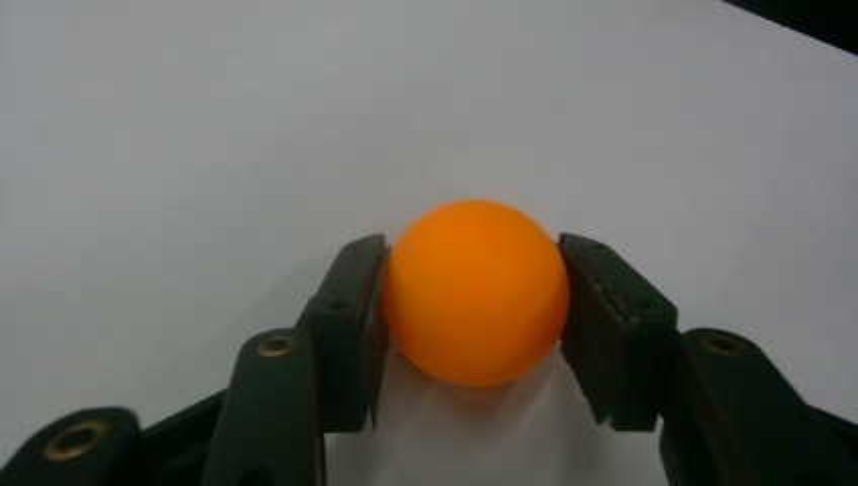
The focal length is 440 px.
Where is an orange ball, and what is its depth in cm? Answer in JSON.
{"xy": [474, 298], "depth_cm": 7.0}
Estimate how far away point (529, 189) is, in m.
0.14
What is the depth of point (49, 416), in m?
0.09
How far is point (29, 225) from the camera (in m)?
0.12
